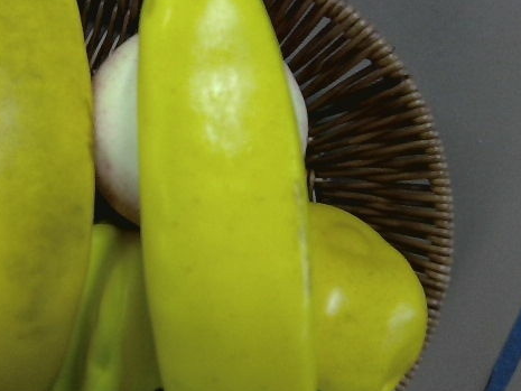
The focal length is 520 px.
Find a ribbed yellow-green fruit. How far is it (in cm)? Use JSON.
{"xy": [28, 170], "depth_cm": 15.1}
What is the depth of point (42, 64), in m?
0.16
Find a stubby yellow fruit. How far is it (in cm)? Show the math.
Location: (223, 184)
Edge pixels: (140, 178), (304, 171)
Size in pixels = sqrt((304 - 140)^2 + (178 - 171)^2) = 164 px
True size: about 3.9 cm
Distance = focal length * true size / size in pixels = 520 * 3.9 / 164 = 12.4 cm
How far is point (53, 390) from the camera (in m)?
0.17
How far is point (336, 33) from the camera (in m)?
0.19
